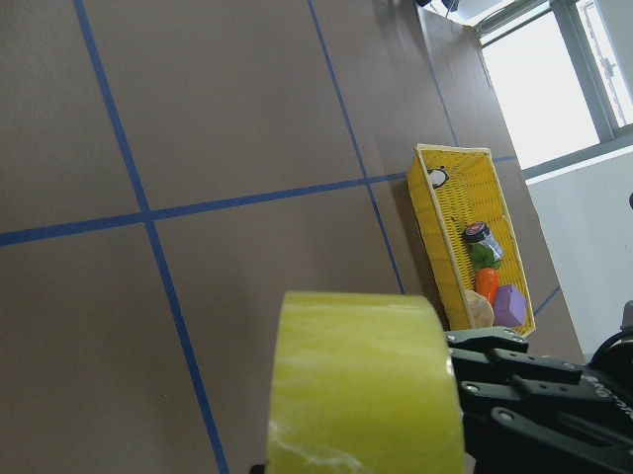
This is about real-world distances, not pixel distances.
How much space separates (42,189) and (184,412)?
236 mm

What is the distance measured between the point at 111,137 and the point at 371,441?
416mm

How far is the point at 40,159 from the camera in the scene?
393mm

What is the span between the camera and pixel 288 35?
0.690 meters

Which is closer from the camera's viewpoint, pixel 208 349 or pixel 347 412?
pixel 347 412

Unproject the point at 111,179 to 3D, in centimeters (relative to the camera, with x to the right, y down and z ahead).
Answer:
(-19.4, -5.7, 43.4)

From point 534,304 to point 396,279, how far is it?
0.596 m

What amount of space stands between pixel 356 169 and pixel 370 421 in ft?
2.078

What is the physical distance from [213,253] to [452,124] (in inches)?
29.71

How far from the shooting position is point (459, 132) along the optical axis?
1.073 meters

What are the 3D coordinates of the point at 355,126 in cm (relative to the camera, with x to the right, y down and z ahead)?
(6.5, -18.7, 76.3)

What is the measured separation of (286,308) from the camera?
0.153m

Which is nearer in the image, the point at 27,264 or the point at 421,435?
the point at 421,435

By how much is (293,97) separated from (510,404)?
1.863ft

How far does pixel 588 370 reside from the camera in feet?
0.721

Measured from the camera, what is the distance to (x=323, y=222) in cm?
64.3

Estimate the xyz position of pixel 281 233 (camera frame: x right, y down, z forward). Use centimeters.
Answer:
(-4.4, -0.7, 57.7)

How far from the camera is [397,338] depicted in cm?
14.1

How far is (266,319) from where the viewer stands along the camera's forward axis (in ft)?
1.728

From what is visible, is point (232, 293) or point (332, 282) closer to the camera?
point (232, 293)

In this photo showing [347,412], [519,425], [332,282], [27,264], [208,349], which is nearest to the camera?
[347,412]

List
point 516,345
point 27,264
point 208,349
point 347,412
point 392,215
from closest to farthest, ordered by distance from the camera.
point 347,412 → point 516,345 → point 27,264 → point 208,349 → point 392,215

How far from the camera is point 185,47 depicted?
0.541 meters
